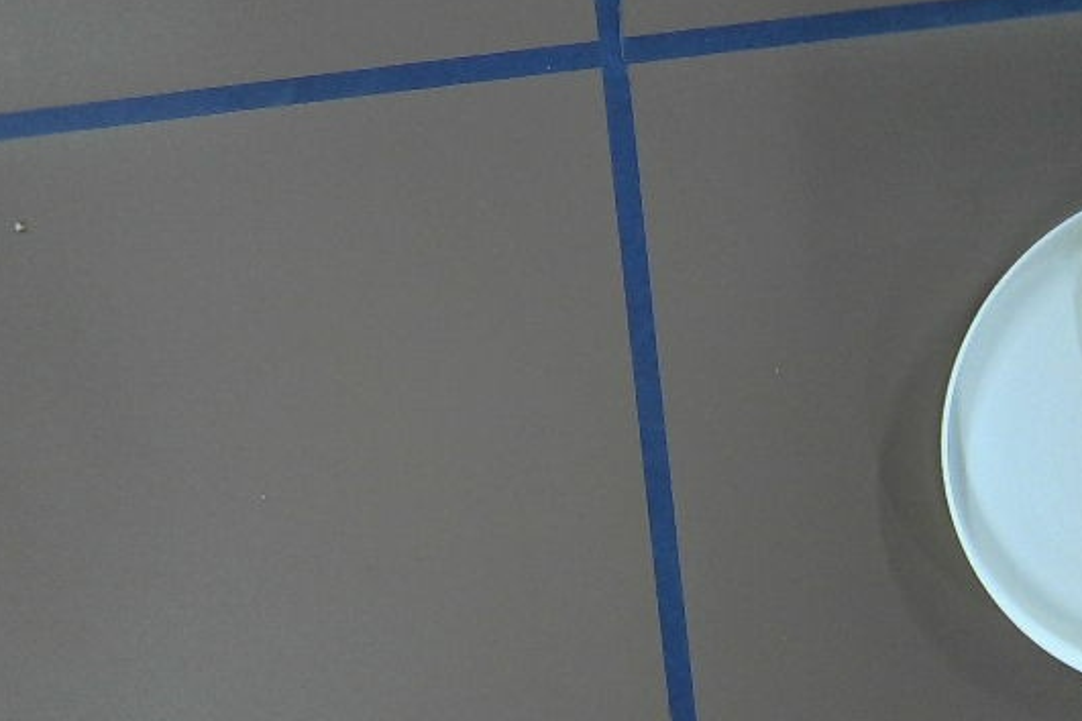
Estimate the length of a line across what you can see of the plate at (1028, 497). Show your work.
Actual size ≈ 15.7 cm
Edge pixels: (1051, 231), (1051, 654)
Size in the image = 654 - 231 = 423 px
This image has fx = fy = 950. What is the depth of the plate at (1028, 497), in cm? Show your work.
Depth = focal length · actual size / size in the image = 950 · 15.7 / 423 = 35.3 cm
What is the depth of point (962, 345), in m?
0.346
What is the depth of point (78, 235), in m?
0.369
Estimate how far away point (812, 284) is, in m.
0.361
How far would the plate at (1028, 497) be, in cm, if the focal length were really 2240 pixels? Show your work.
Depth = focal length · actual size / size in the image = 2240 · 15.7 / 423 = 83.1 cm
